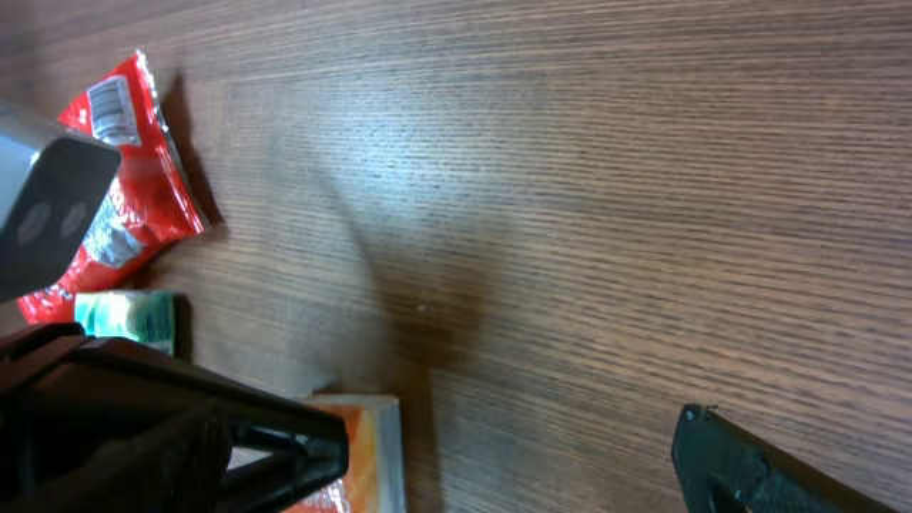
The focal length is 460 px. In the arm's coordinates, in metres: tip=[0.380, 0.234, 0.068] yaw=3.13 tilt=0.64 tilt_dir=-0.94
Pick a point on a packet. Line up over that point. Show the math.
Packet: at (150, 215)
Going straight down, the gripper lands at: (540, 366)
Gap right in the picture ≈ -0.189 m
Gap up in the picture ≈ 0.062 m
Picture right, in the arm's axes = (cos(yaw), sin(yaw)) = (cos(3.13), sin(3.13)) = (-1.000, 0.012)
Picture up, in the arm's axes = (-sin(yaw), cos(yaw)) = (-0.012, -1.000)
Move = gap right × picture right + gap up × picture up = -0.189 × (-1.000, 0.012) + 0.062 × (-0.012, -1.000) = (0.188, -0.064) m
Goal = tip + move = (0.380, 0.234) + (0.188, -0.064) = (0.568, 0.170) m
Length of the move = √(0.188² + (-0.064)²) = 0.199 m
Lined up before the move (within 0.02 m)? 0.199 ≥ 0.02, so no
